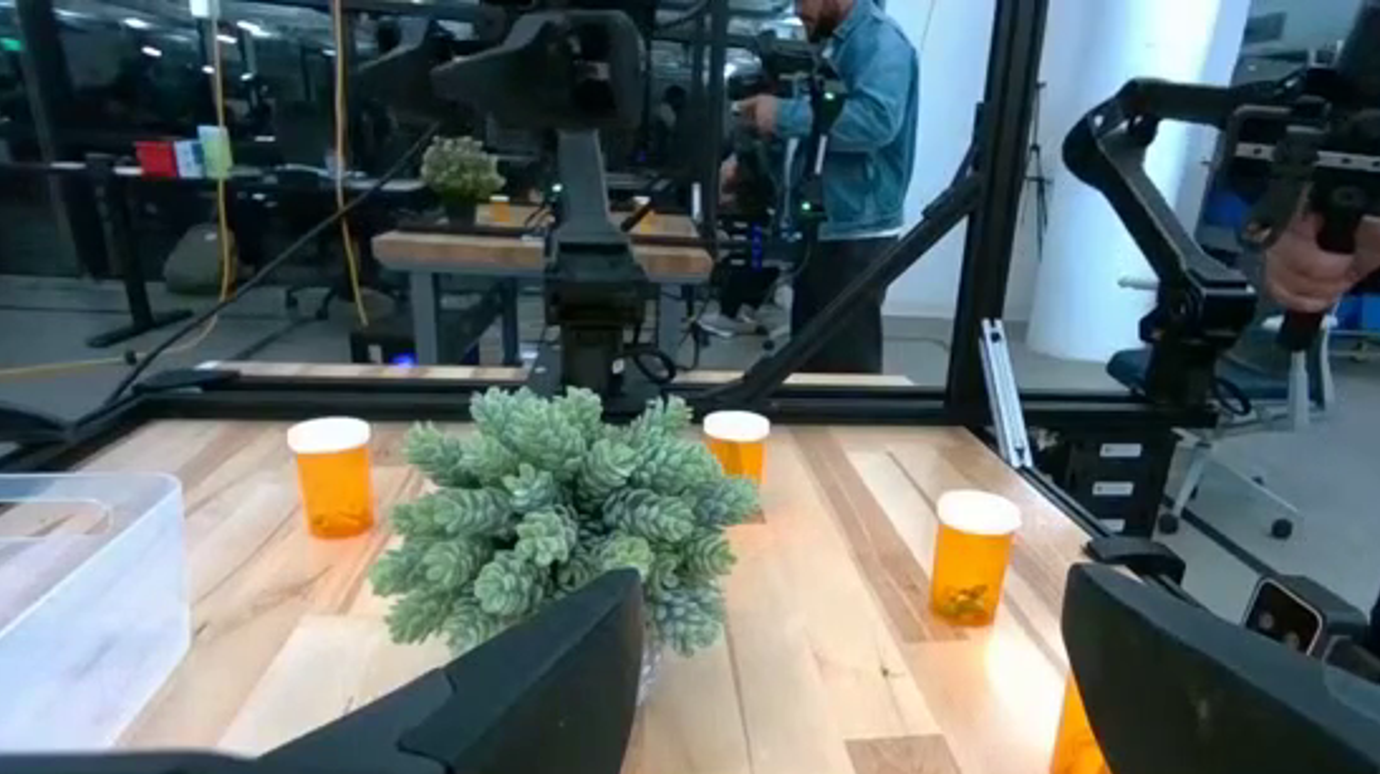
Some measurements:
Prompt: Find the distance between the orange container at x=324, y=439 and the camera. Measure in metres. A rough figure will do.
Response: The depth is 0.51 m.

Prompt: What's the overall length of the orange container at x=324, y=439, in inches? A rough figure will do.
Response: 3 in end to end.

